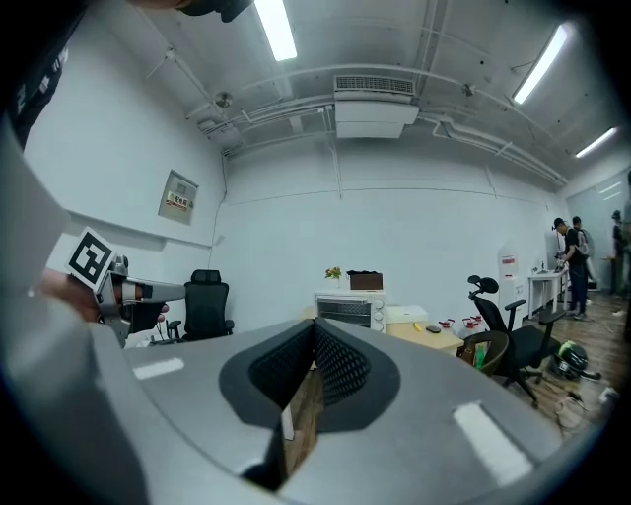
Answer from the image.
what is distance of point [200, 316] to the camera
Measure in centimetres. ~133.7 centimetres
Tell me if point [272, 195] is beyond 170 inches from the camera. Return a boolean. false
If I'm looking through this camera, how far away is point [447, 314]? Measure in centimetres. ~138.1 centimetres
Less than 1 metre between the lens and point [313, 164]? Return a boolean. false
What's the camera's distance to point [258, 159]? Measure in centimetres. ~206.8 centimetres
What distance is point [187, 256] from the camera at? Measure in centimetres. ~150.4 centimetres
